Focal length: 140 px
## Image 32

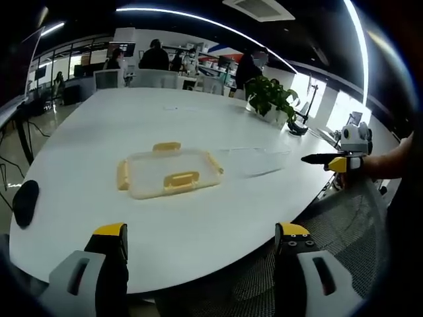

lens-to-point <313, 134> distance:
111.2 cm.
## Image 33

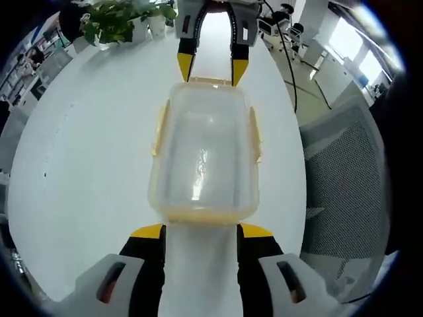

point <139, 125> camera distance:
22.8 cm.
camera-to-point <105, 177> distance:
19.0 cm.
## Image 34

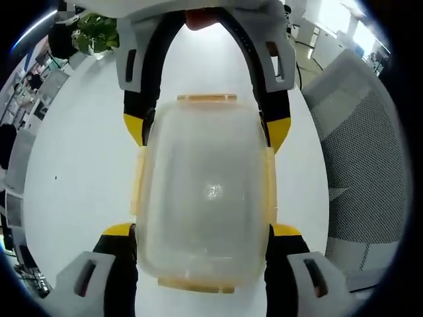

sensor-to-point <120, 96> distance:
26.3 cm.
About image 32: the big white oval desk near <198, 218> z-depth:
19.5 cm.
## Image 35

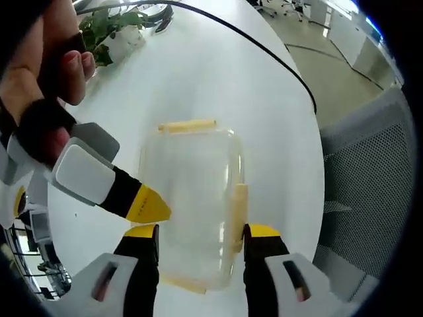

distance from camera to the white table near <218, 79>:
23.2 cm.
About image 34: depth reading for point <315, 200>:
15.4 cm.
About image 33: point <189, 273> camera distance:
15.0 cm.
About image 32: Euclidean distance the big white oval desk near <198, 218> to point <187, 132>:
27.8 cm.
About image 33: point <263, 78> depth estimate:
31.2 cm.
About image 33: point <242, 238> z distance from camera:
8.2 cm.
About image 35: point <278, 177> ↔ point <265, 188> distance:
2.4 cm.
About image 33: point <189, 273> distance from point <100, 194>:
19.0 cm.
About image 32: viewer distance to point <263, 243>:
17.5 cm.
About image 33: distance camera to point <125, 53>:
34.1 cm.
